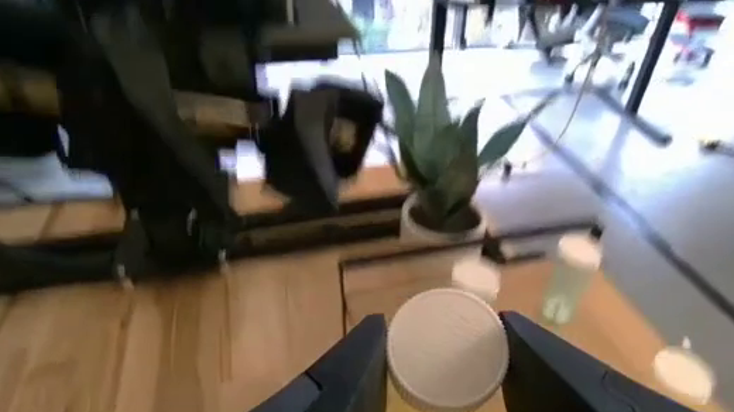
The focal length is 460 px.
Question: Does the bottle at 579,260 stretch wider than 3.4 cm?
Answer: no

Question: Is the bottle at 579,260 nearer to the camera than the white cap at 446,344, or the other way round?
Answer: In this photo, of the white cap at 446,344 and the bottle at 579,260, the one closer to the camera is the white cap.

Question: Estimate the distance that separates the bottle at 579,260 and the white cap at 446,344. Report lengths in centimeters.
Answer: The direct distance between the bottle at 579,260 and the white cap at 446,344 works out to 20.1 cm.

